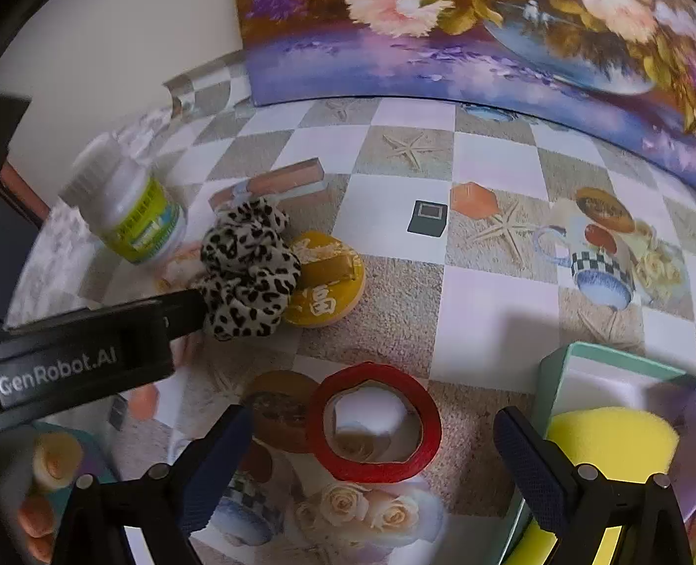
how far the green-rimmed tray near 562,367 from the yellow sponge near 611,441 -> 1.6 inches
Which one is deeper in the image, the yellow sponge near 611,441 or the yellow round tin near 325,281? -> the yellow round tin
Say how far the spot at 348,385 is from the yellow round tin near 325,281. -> 2.0 inches
